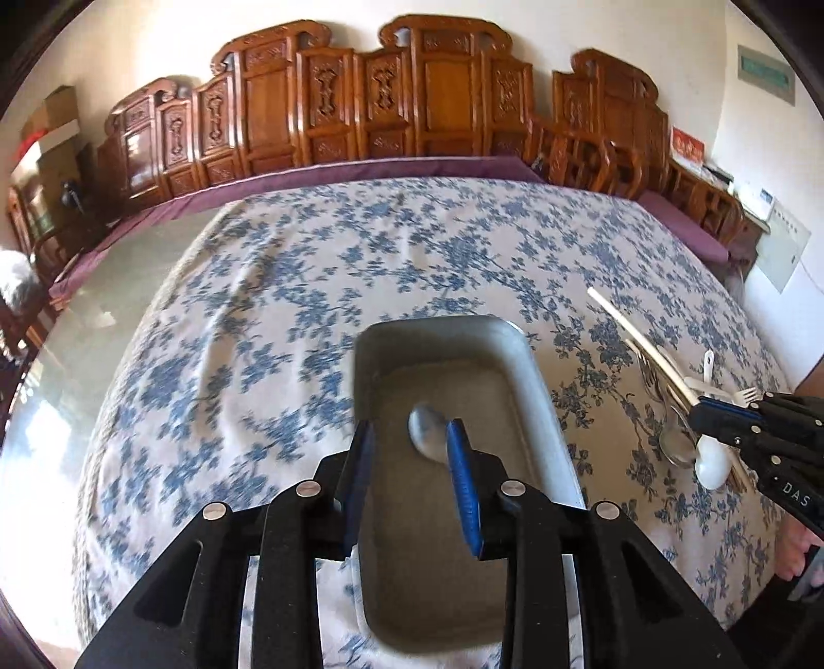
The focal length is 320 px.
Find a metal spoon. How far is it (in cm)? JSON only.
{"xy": [427, 429], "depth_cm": 21.3}
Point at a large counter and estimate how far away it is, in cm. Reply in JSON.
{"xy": [412, 249], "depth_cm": 38.8}
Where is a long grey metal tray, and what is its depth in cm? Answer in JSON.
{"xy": [535, 411], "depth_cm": 20.4}
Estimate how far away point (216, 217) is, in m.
0.495
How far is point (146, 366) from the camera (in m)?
0.263
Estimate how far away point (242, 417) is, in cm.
23.2
